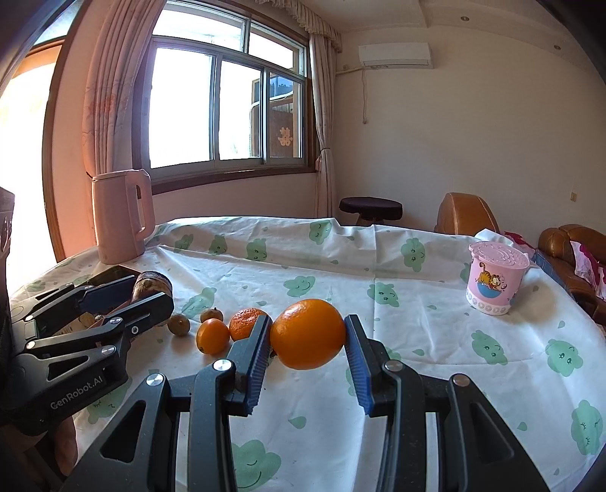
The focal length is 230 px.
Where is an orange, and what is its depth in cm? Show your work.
Pixel: (308, 333)
Endpoints: (276, 354), (339, 314)
Apparent size = √((339 - 276)² + (354 - 314)²) = 75 px
Real size ≈ 3.6 cm
Depth = focal length · real size / apparent size = 230 · 3.6 / 75 = 11.0 cm
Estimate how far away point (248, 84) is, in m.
1.454
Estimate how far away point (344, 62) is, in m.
1.899
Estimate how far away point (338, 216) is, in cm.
247.2
